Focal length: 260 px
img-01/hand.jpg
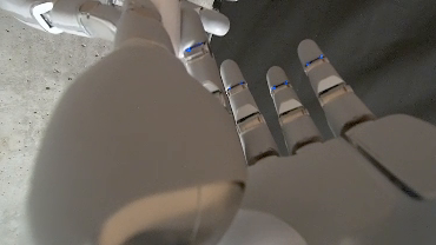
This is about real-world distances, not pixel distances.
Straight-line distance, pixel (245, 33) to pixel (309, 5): 202 millimeters.
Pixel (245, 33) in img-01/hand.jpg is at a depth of 711 millimeters.
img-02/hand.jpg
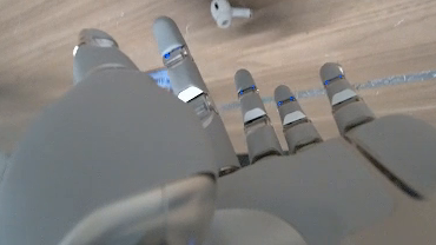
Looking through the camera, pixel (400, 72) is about 275 millimeters away.
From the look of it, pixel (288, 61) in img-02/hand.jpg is 276 millimeters from the camera.
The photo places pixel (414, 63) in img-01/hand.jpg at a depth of 423 millimeters.
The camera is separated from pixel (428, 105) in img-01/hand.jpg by 417 millimeters.
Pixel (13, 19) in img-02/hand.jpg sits 255 millimeters from the camera.
